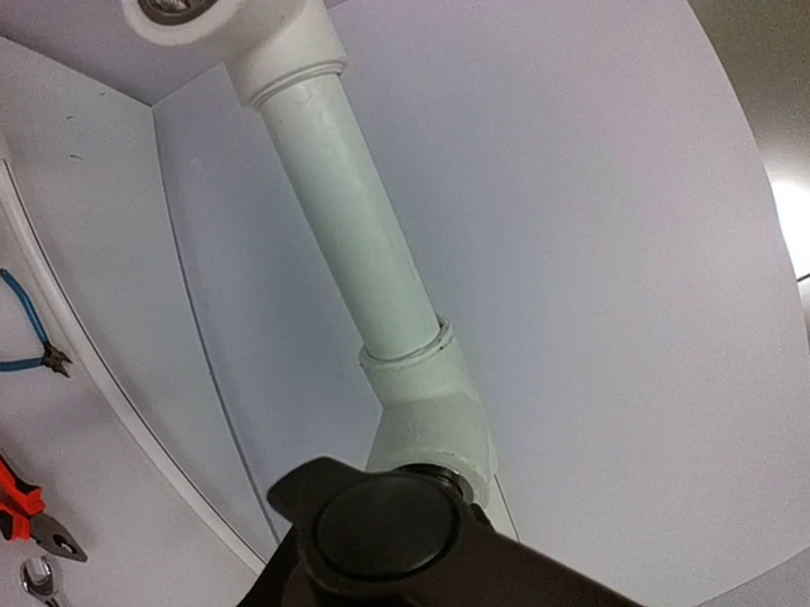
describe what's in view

A white pipe with fittings at both ends runs in front of pale panels, with a few hand tools at the left and a dark gripper part at the bottom.

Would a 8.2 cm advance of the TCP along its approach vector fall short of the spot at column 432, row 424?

No.

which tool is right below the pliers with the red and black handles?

the metal wrench

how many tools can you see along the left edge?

There are three tools, some of them partly cut off.

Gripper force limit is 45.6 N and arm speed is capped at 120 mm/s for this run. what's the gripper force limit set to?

45.6 N

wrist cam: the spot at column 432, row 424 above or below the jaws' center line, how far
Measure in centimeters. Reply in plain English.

To bring the jaws onto the spot at column 432, row 424 vertically in the wrist view, the gripper should travel 0.2 cm up.

